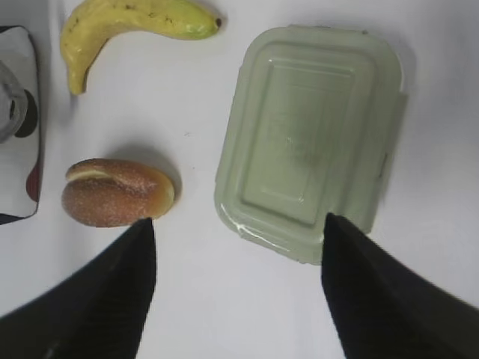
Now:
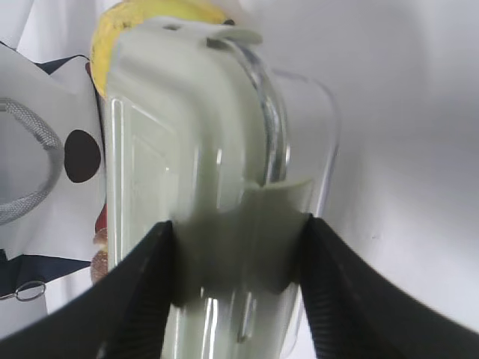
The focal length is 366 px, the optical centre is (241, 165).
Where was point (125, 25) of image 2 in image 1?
[129, 5]
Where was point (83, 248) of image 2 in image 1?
[15, 202]
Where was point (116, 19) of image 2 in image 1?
out of view
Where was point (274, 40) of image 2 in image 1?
[247, 34]
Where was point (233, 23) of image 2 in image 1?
[218, 20]
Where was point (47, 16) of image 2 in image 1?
out of view
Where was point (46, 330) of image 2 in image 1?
on the gripper
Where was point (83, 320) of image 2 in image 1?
on the gripper
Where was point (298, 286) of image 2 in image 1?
on the gripper
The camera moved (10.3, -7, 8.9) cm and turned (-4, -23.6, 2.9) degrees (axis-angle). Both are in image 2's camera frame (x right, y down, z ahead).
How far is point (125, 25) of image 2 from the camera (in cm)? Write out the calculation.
Match in image 1: (129, 5)
Lens distortion: small
Corrected for the turn = (129, 5) rotated by (4, 23.6, -2.9) degrees = (274, -17)
Parallax in x = 274 - 125 = 149 px
Pixels from centre = 274 - 241 = 33 px
Depth = (focal length · move right - pixels from centre · move ahead) / parallax = (366 · 10.3 - 33 · 8.9) / 149 = (3769.8 - 293.7) / 149 = 3476.1 / 149 = 23.3 cm
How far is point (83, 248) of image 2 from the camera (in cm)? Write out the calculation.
Match in image 1: (15, 202)
Lens distortion: small
Corrected for the turn = (15, 202) rotated by (4, 23.6, -2.9) degrees = (191, 179)
Parallax in x = 191 - 83 = 108 px
Pixels from centre = 191 - 241 = -50 px
Depth = (focal length · move right - pixels from centre · move ahead) / parallax = (366 · 10.3 - (-50) · 8.9) / 108 = (3769.8 - (-445)) / 108 = 4214.8 / 108 = 39.0 cm
